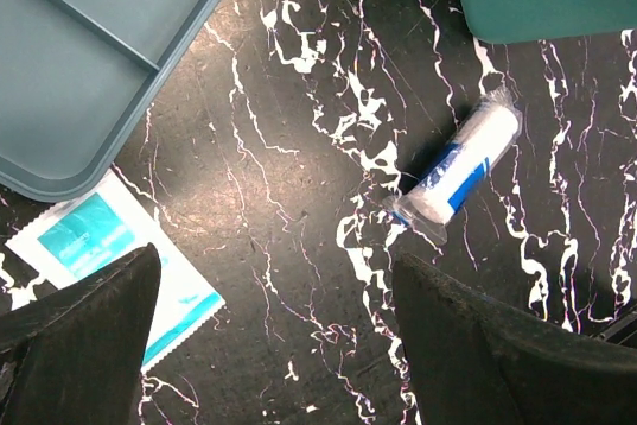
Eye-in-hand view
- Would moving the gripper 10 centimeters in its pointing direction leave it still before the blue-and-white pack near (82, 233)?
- nope
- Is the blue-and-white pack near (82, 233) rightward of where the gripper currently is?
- nope
